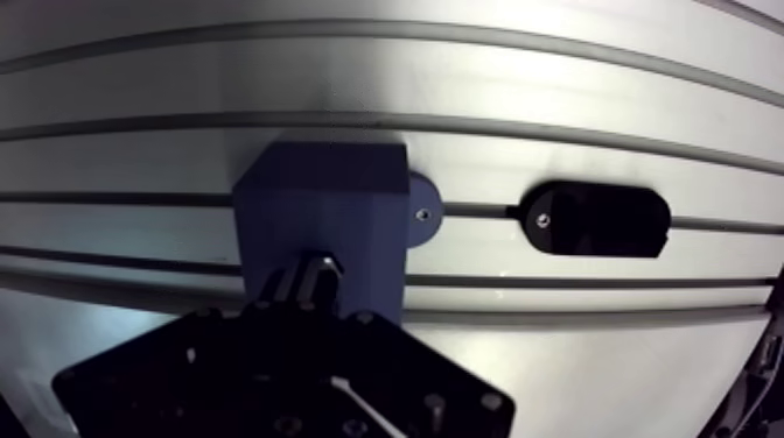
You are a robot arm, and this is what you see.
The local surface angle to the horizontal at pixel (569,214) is 21 deg.
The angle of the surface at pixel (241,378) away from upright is 4 deg.
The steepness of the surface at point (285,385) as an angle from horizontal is 77 deg.
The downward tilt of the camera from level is 64 deg.
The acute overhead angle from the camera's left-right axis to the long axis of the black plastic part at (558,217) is 2 deg.
